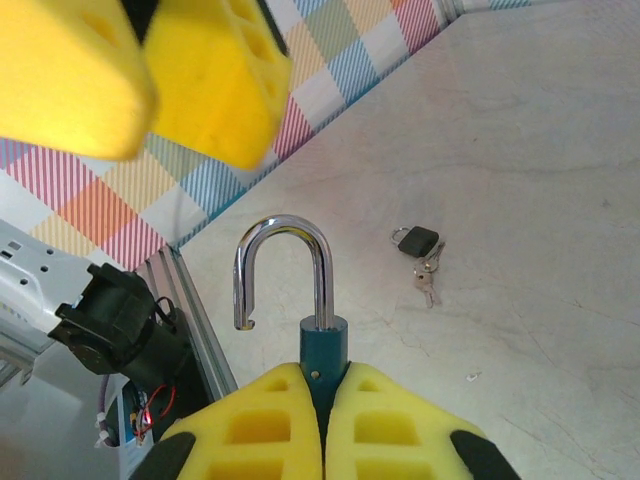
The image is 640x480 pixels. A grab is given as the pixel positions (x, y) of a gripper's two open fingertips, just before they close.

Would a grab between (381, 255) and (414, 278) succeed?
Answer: No

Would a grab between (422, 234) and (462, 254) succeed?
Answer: No

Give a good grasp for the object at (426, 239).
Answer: [[402, 263], [435, 226]]

